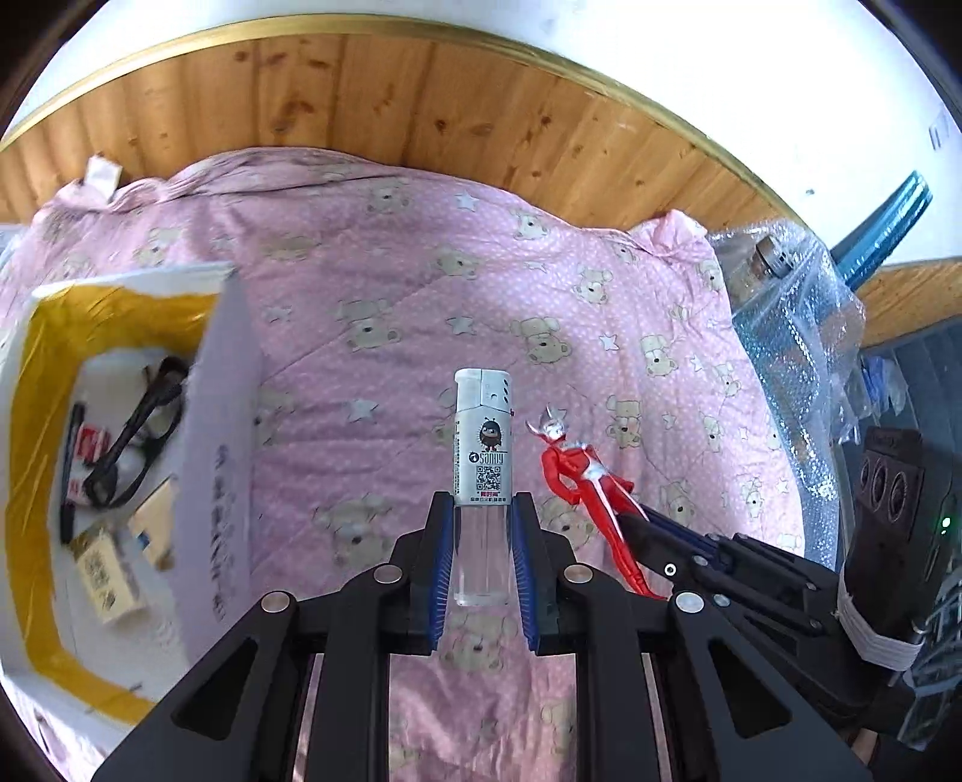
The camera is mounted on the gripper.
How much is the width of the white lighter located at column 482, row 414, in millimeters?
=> 20 mm
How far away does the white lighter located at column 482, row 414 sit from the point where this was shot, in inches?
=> 5.1 in
